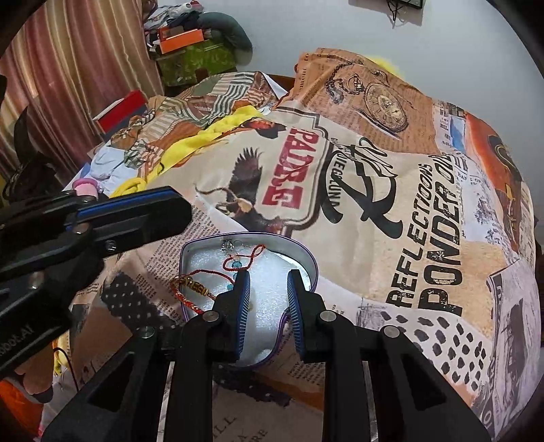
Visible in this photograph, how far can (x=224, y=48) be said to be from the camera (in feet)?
3.568

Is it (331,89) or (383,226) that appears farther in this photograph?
(331,89)

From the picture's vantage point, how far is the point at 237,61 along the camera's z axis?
128.0cm

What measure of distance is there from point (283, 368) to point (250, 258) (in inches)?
3.40

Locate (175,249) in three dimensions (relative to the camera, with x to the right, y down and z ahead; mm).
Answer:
(-85, 23, 187)

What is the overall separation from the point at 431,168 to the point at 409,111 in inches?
12.14

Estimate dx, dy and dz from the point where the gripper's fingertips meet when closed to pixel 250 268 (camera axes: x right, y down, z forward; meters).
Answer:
(-0.012, -0.004, 0.026)

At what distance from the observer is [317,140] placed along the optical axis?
0.807 feet

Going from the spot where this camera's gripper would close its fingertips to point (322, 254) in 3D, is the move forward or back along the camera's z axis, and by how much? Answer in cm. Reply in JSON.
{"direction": "forward", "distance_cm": 4.9}

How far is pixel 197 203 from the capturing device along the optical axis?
0.201 meters

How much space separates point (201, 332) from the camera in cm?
6.8

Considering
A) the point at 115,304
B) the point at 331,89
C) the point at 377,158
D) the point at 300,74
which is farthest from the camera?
the point at 300,74

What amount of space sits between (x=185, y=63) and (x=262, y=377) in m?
1.560

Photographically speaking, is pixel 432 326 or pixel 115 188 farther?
pixel 115 188

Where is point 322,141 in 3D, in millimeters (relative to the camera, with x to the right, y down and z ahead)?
(72, -106, 245)

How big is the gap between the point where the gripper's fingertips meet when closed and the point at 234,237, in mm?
49

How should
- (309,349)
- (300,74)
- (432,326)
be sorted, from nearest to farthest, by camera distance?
(309,349) → (432,326) → (300,74)

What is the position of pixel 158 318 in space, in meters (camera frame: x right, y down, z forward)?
(-0.090, 0.079, 0.148)

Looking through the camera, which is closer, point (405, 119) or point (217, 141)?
point (217, 141)

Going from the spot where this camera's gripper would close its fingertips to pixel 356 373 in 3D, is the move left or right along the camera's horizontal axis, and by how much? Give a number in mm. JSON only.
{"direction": "right", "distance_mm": 27}

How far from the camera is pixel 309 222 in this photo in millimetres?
195

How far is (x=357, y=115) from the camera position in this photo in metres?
0.360

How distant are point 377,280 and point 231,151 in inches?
7.92

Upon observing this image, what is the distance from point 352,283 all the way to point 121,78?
180.5 cm

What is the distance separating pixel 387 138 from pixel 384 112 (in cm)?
7.3

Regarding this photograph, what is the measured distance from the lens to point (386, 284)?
156mm

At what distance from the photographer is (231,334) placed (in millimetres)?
72
